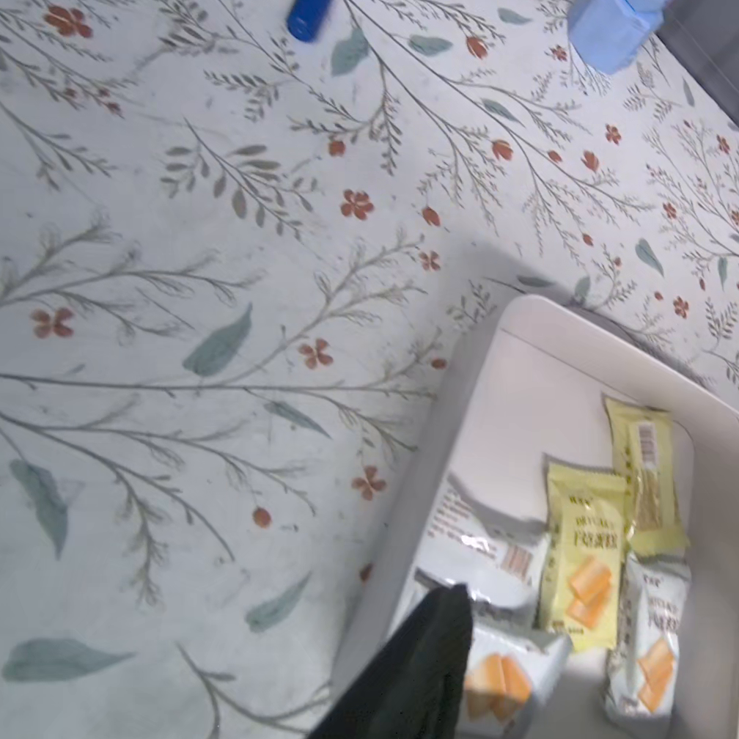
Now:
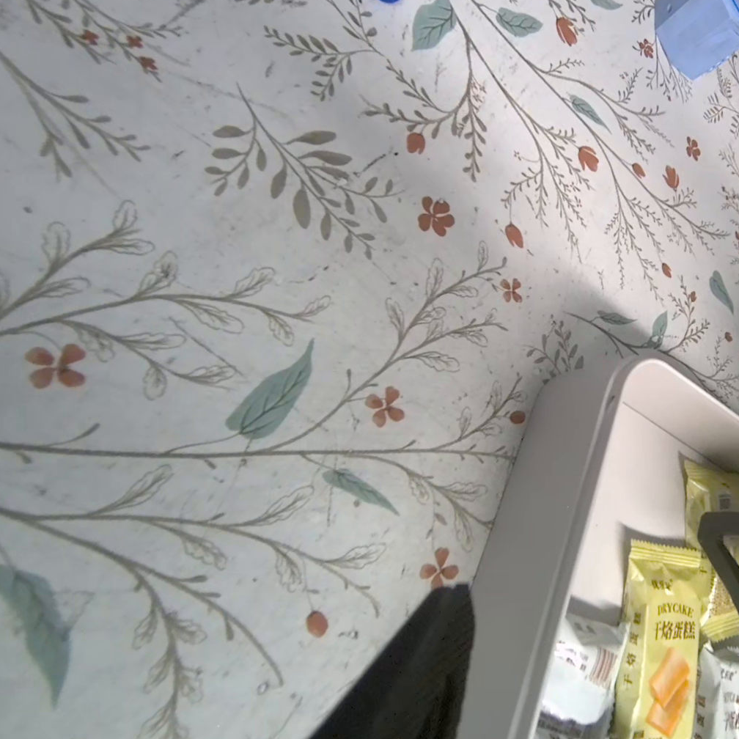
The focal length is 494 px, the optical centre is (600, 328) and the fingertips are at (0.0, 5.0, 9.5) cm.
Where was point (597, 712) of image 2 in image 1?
[517, 600]
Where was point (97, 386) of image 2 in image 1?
[82, 337]
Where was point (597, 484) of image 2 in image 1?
[472, 402]
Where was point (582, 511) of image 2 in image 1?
[458, 424]
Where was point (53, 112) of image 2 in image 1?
[45, 147]
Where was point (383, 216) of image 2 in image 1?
[309, 206]
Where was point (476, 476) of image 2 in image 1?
[401, 410]
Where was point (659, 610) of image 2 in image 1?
[577, 521]
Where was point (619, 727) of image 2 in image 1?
[542, 617]
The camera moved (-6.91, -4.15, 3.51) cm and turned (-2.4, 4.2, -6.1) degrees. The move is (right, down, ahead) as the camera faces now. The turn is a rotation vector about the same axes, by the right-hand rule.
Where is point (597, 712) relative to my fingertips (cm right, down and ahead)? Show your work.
Same point in image 1: (517, 600)
Lens distortion: small
Without the rotation = (517, 600) rotated by (2.4, -4.2, 6.1) degrees = (454, 566)
Disparity in y = 566 − 712 = -146 px
Pixels from centre = 566 − 328 = 238 px
Depth = (focal length × move down − pixels from centre × move ahead) / disparity = (494 × (-4.15) − 238 × 3.51) / (-146) = (-2050.1 − 835.38) / (-146) = -2885.48 / (-146) = 19.8 cm
Right of the camera ≈ -0.1 cm
Down from the camera ≈ 14.5 cm
From the fingertips = (right, down, depth) − fingertips = (-0.1, 14.5, 19.8) − (0.0, 5.0, 9.5) = (-0.1, 9.5, 10.3) cm
Between the fingers? no
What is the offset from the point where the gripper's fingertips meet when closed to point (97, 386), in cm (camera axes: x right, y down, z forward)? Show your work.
Same point in image 1: (82, 337)
Lens distortion: small
Without the rotation = (82, 337) rotated by (2.4, -4.2, 6.1) degrees = (1, 254)
Disparity in y = 254 − 386 = -132 px
Pixels from centre = 254 − 328 = -74 px
Depth = (focal length × move down − pixels from centre × move ahead) / disparity = (494 × (-4.15) − (-74) × 3.51) / (-132) = (-2050.1 − (-259.74)) / (-132) = -1790.36 / (-132) = 13.6 cm
Right of the camera = (x − centre x) × depth / focal length = (97 − 600) × 13.6 / 494 = -13.8 cm
Down from the camera = (y − centre y) × depth / focal length = (386 − 328) × 13.6 / 494 = 1.6 cm
From the fingertips = (right, down, depth) − fingertips = (-13.8, 1.6, 13.6) − (0.0, 5.0, 9.5) = (-13.8, -3.4, 4.1) cm
Between the fingers? no
